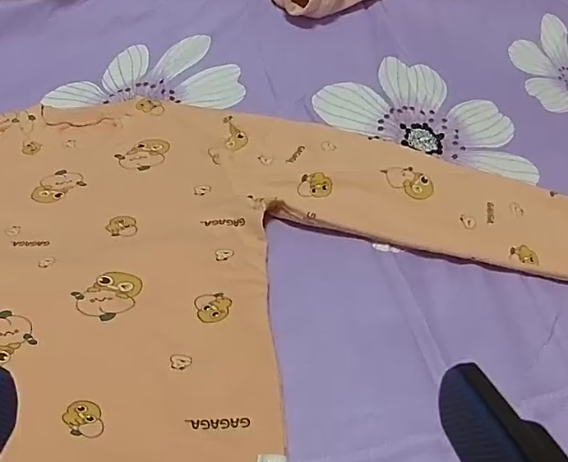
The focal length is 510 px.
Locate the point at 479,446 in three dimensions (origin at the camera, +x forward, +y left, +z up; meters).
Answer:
(0.091, -0.041, -0.044)

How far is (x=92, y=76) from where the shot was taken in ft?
1.75

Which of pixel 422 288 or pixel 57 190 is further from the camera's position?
pixel 57 190

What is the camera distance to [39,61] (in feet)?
1.78

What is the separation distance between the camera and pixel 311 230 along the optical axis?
37.6 cm

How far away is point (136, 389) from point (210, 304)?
74 mm

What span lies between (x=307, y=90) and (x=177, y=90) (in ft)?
0.45

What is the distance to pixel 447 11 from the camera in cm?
60.0

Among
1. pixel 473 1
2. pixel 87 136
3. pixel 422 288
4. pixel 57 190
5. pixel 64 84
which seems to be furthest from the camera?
pixel 473 1

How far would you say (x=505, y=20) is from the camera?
0.61m

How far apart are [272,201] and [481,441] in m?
0.29

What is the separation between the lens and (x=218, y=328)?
0.31 metres

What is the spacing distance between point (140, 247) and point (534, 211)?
32.5 cm

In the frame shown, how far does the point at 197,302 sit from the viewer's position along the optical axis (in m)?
0.32

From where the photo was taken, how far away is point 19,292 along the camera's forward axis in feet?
1.04

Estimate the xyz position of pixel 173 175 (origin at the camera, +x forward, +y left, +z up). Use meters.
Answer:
(0.414, 0.092, 0.047)

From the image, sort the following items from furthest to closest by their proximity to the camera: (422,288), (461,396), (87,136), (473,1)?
(473,1) > (87,136) > (422,288) > (461,396)

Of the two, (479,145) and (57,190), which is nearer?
(57,190)

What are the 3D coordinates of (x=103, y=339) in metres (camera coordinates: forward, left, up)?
(0.296, 0.112, -0.069)

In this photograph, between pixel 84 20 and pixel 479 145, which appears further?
pixel 84 20

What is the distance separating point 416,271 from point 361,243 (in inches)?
1.80

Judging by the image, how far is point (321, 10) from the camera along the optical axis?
55.1 centimetres

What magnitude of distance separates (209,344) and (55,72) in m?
0.42
